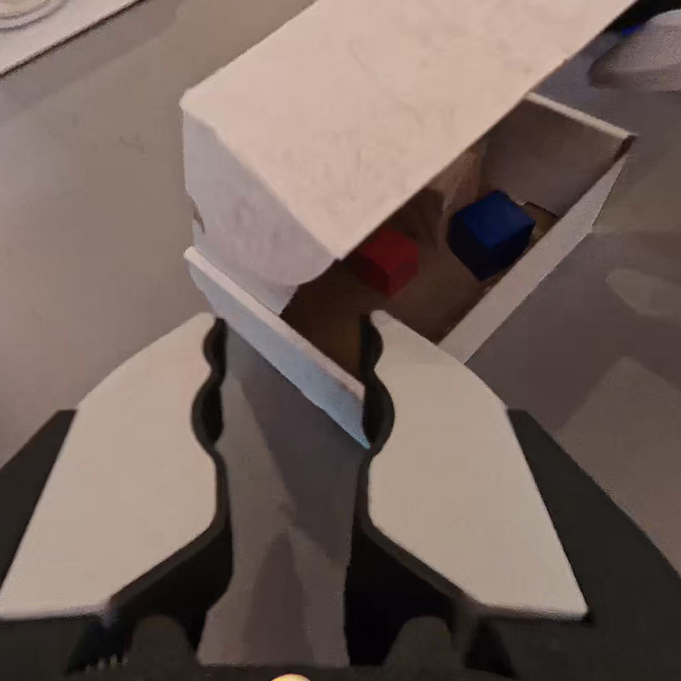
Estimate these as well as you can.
<question>How far are the spot at pixel x=515, y=167 and the blue cube near x=489, y=233 from each other? Answer in cm.</question>
<answer>Around 4.9 centimetres.</answer>
<question>How far are the red cube near x=384, y=266 and the spot at pixel x=191, y=557 from each other? Answer in cm.</question>
<answer>Around 18.1 centimetres.</answer>
<question>How far are the spot at pixel x=494, y=421 and the spot at pixel x=669, y=526 from each other? Answer in cm.</question>
<answer>Around 14.2 centimetres.</answer>
<question>How far are the spot at pixel x=275, y=263 and the spot at pixel x=419, y=26 from each other? Answer in cm.</question>
<answer>Around 6.5 centimetres.</answer>
<question>From the camera's point of view, is the blue cube near x=489, y=233 or the spot at pixel x=494, y=421 farther away?</question>
<answer>The blue cube near x=489, y=233.</answer>
